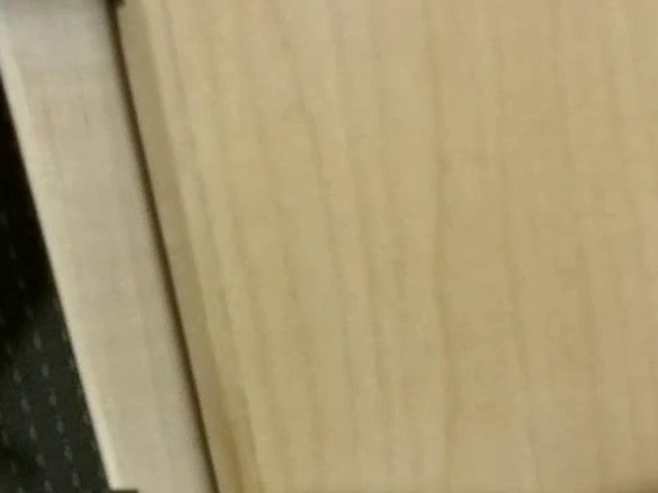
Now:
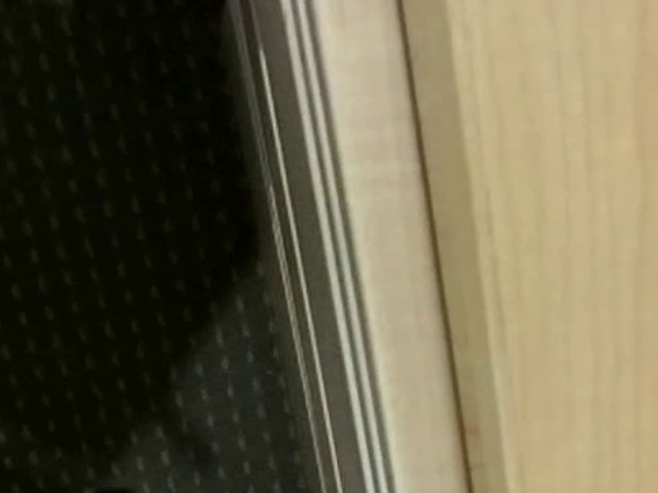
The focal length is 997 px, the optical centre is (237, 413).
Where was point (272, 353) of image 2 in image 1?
hidden
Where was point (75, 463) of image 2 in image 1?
out of view
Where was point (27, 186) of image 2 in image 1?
out of view
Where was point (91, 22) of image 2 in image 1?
out of view
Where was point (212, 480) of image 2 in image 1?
out of view
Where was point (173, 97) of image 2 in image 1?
out of view
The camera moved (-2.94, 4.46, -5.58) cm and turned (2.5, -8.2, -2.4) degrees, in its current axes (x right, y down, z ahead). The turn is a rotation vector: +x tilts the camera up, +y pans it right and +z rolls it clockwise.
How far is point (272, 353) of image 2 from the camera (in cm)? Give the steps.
Match in image 1: hidden, so can't triangulate
Depth ≈ 96.7 cm
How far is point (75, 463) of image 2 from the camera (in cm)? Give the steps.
Match in image 1: out of view, so can't triangulate
Depth ≈ 99.7 cm
